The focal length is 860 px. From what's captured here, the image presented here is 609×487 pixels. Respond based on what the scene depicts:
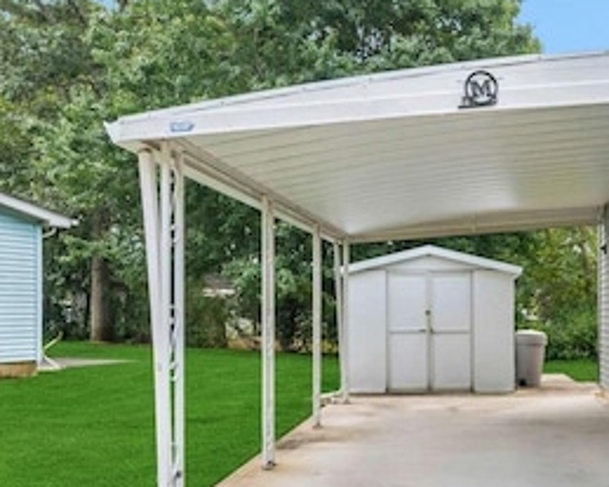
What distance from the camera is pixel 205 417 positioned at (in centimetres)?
957

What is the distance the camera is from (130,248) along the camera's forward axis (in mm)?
17864

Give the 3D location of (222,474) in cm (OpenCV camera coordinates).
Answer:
(-58, 171, 654)

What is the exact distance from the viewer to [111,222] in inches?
896

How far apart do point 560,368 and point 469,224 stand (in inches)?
229

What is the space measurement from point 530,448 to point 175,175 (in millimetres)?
4117

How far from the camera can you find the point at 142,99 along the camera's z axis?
16.8 meters

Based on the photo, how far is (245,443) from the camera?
7.88 metres

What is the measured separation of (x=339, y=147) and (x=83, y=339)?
20414 millimetres

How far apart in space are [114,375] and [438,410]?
19.5 feet

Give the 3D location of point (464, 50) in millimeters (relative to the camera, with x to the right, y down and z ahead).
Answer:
(2787, -3335, 14902)

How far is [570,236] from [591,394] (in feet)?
24.5

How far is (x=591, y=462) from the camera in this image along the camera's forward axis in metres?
6.35

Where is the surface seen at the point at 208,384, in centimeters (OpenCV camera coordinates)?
(-133, 206, 1291)

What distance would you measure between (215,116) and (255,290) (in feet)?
39.5

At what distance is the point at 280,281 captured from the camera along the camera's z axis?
49.3 ft

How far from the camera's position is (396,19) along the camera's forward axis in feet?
51.3

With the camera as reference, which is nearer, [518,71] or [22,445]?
[518,71]

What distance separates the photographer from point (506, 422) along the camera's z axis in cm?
880
